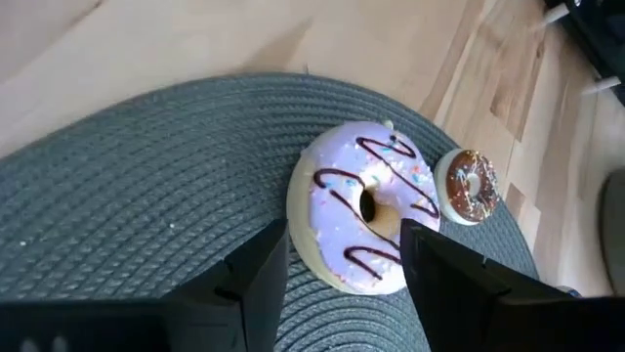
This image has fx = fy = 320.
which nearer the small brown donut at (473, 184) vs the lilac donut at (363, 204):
the lilac donut
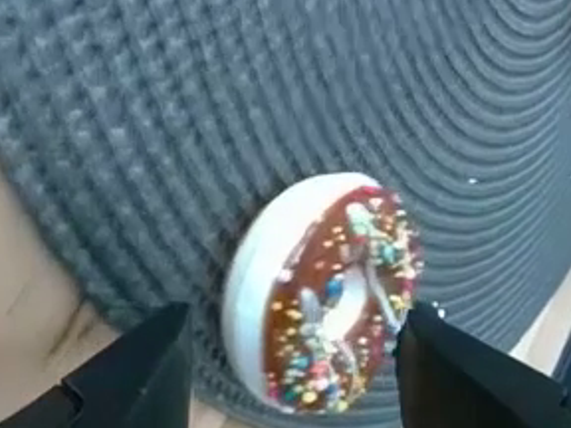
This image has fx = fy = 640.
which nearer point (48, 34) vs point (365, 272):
point (48, 34)
